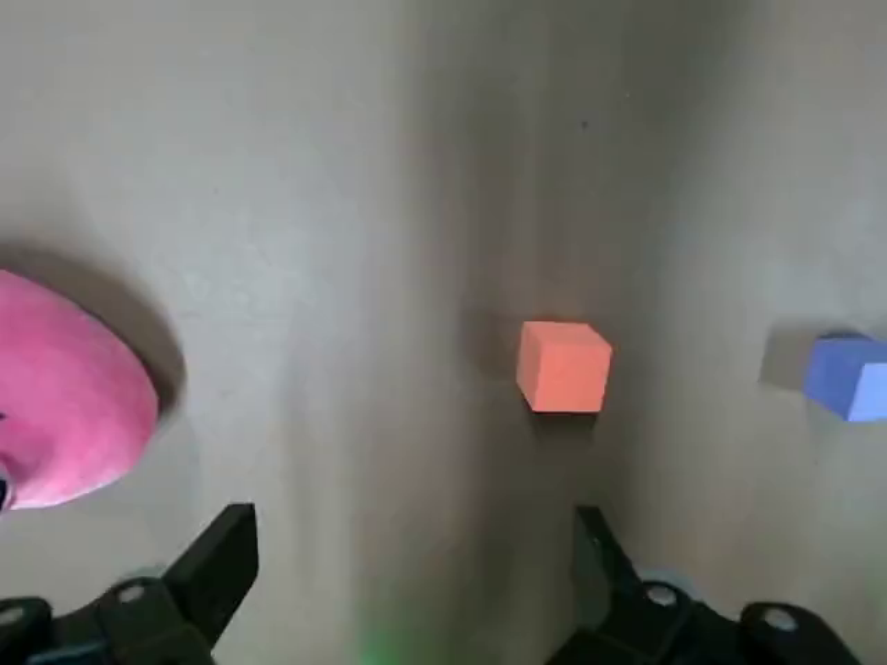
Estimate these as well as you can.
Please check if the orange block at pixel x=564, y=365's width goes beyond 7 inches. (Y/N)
N

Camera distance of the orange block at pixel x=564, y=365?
44 centimeters

